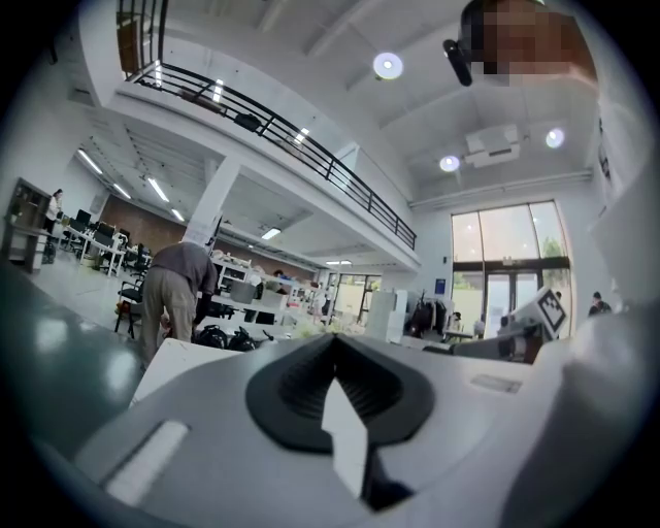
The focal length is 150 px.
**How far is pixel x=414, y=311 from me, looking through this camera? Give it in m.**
4.33

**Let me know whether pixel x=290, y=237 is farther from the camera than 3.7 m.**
yes

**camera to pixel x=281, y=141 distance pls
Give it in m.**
2.26

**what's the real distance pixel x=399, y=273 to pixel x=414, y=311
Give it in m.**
1.43

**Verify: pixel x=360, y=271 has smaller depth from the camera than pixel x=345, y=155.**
no

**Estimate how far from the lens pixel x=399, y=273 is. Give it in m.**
5.22

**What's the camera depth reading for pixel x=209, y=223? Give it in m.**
1.42

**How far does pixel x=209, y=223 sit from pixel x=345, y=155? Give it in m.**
4.14

